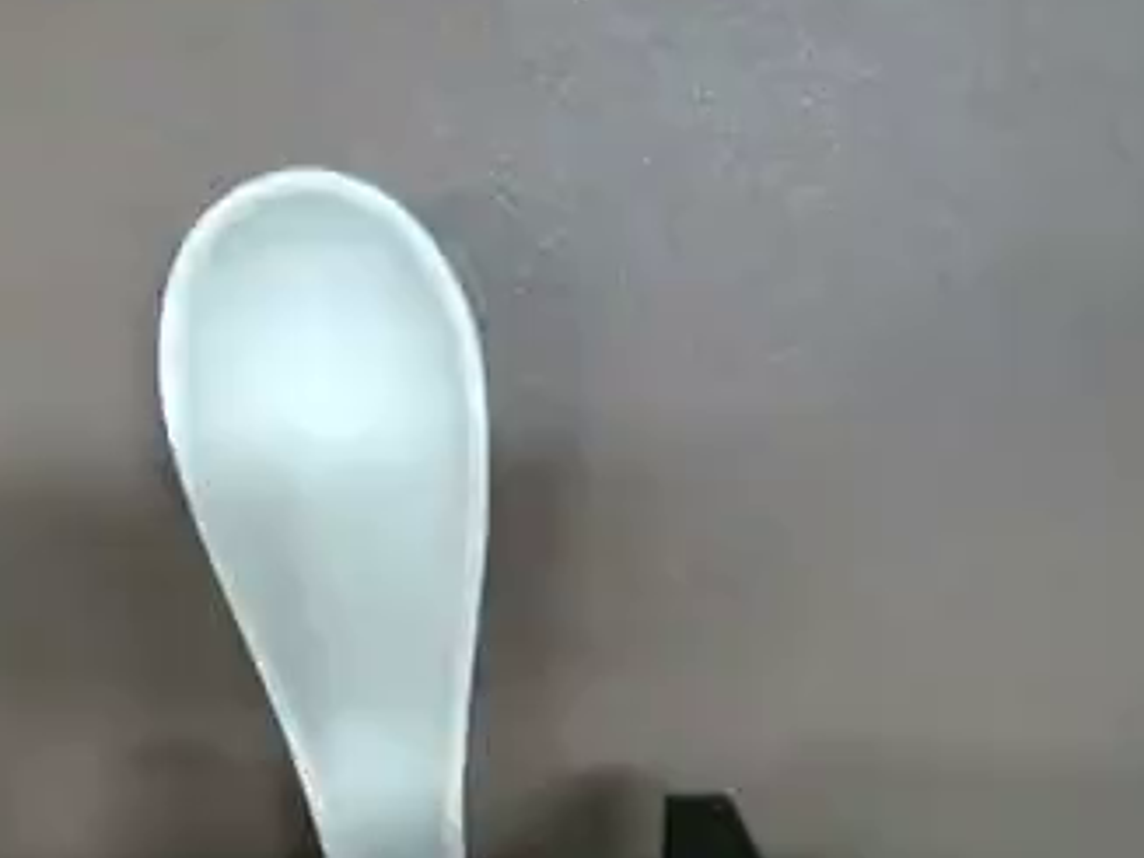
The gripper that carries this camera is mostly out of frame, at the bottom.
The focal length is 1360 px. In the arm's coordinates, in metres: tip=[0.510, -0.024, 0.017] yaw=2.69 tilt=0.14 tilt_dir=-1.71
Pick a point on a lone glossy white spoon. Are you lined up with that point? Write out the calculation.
Lone glossy white spoon: at (341, 516)
Where the gripper would land: (311, 808)
Error right in the picture ~ 0.004 m
Error up in the picture ~ 0.034 m
Picture right, in the arm's axes = (cos(yaw), sin(yaw)) = (cos(2.69), sin(2.69)) = (-0.900, 0.436)
Picture up, in the arm's axes = (-sin(yaw), cos(yaw)) = (-0.436, -0.900)
Move = error right * picture right + error up * picture up = 0.004 * (-0.900, 0.436) + 0.034 * (-0.436, -0.900) = (-0.018, -0.029) m
Target = tip + move = (0.510, -0.024) + (-0.018, -0.029) = (0.492, -0.053) m
Distance to move = sqrt((-0.018)**2 + (-0.029)**2) = 0.034 m
Lined up (within 0.02 m)? 0.034 >= 0.02, so no
